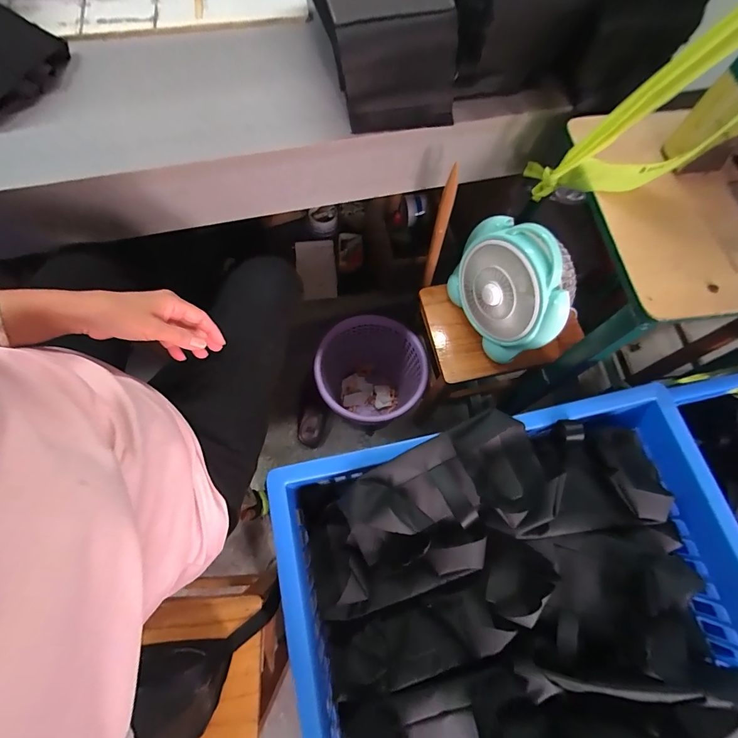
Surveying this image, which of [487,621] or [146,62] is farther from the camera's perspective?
[146,62]

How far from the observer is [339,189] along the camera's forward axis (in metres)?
0.609

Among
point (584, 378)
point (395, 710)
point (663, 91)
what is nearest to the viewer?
point (663, 91)

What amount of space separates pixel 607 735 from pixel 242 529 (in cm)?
85.6

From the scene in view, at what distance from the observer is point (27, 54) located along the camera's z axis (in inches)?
19.86

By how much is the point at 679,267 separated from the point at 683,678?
1.688 ft

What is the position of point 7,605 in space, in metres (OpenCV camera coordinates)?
(-0.154, 0.101, 0.157)

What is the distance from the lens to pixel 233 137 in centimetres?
59.0

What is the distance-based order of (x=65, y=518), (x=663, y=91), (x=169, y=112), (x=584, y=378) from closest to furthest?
(x=65, y=518) → (x=663, y=91) → (x=169, y=112) → (x=584, y=378)

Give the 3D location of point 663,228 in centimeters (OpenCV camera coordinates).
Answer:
(39.9, -19.0, 49.8)

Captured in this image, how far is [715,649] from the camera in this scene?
1.833 ft

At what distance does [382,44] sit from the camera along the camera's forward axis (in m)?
0.477

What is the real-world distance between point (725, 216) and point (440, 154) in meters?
0.405

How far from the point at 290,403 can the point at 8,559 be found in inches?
36.62

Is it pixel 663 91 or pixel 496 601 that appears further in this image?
pixel 496 601

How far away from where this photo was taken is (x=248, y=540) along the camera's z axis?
3.323 ft

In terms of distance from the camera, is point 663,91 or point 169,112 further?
point 169,112

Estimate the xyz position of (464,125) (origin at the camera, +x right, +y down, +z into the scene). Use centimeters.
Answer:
(14.4, -36.7, 55.4)

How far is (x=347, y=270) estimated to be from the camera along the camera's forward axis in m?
1.051

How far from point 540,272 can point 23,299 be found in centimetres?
65.8

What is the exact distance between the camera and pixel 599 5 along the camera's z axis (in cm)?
47.2

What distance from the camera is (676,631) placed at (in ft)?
1.617

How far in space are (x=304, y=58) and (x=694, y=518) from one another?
95.0cm
